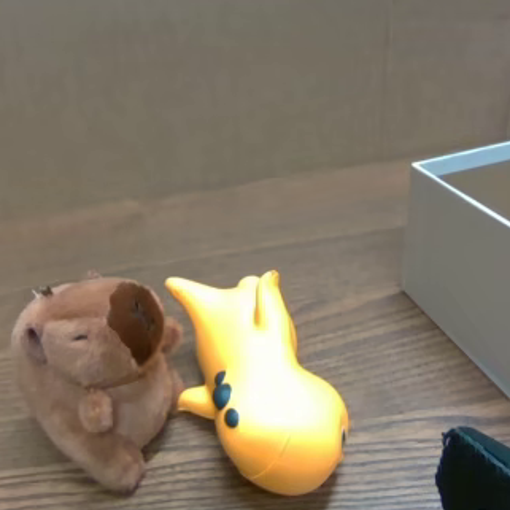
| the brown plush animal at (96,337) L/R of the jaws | left |
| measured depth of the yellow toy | 23.6cm |
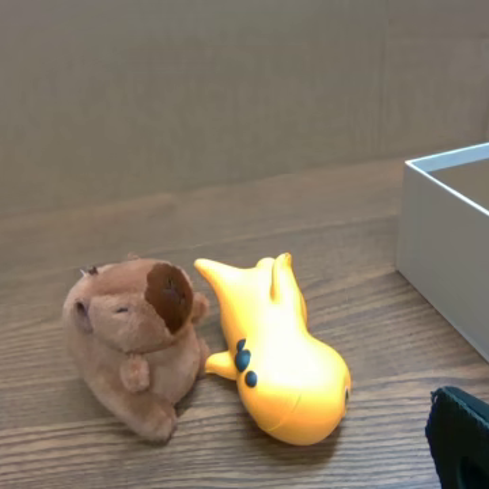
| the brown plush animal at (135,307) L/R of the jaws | left |
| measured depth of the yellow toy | 23.8cm |
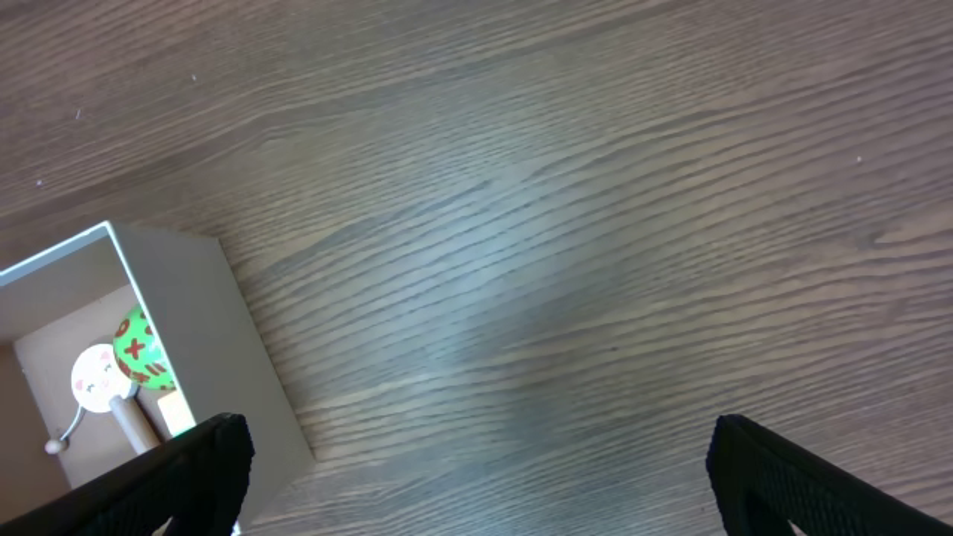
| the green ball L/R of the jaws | left |
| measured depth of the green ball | 29.9cm |
